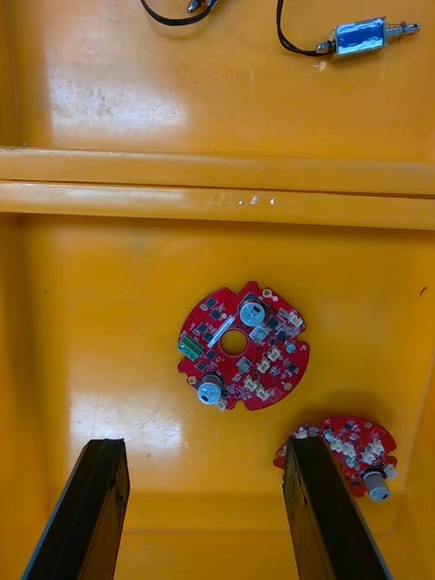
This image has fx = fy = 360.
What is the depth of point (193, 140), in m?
0.228
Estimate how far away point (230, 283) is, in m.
0.250
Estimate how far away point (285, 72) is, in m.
0.219
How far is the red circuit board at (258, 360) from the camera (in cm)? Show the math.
Physical size ≈ 9.1 cm
Edge pixels: (196, 307), (293, 389)
Size in the image = √((293 − 196)² + (389 − 307)²) = 127 px
Distance from the camera = focal length × physical size ÷ size in the image = 360 × 9.1 ÷ 127 = 25.8 cm
